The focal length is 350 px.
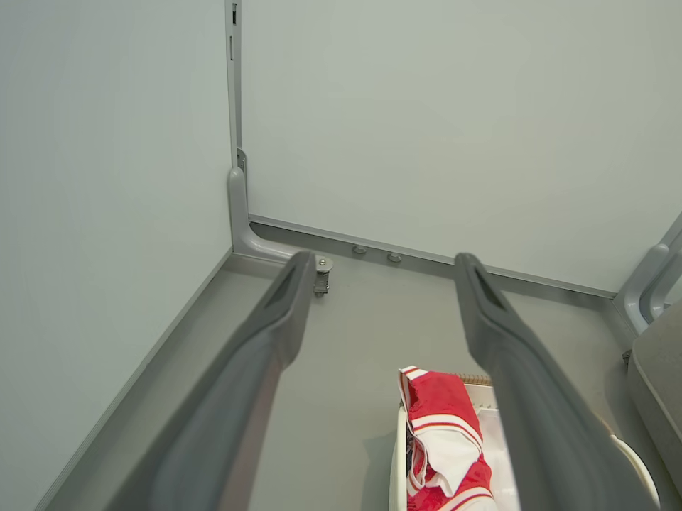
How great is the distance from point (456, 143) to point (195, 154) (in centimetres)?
49.5

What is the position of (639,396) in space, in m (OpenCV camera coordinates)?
(0.560, 0.265, 0.572)

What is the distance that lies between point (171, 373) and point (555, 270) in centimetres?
88.1

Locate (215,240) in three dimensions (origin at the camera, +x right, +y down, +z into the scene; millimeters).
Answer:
(-242, -29, 704)

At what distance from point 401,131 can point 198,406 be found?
2.400 ft

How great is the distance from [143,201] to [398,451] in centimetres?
43.9

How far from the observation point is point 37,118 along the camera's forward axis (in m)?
0.30

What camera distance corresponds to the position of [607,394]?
0.66 metres

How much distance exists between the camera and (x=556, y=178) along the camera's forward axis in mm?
709

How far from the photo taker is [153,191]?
48.1 cm

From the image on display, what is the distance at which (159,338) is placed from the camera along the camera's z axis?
0.56 metres

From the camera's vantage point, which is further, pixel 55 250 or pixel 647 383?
pixel 647 383

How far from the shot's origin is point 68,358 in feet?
1.25

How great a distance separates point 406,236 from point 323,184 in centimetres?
23.5

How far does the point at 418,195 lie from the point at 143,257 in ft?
1.82

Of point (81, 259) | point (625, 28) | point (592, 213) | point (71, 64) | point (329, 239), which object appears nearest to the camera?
point (71, 64)

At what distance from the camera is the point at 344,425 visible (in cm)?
57.4

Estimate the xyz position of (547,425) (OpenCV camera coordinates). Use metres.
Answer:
(0.039, 0.032, 0.060)

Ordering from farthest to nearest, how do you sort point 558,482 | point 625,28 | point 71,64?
point 625,28, point 71,64, point 558,482

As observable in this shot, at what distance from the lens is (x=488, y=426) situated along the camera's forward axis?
0.52 m

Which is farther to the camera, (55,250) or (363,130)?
(363,130)

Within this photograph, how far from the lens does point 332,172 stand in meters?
0.80
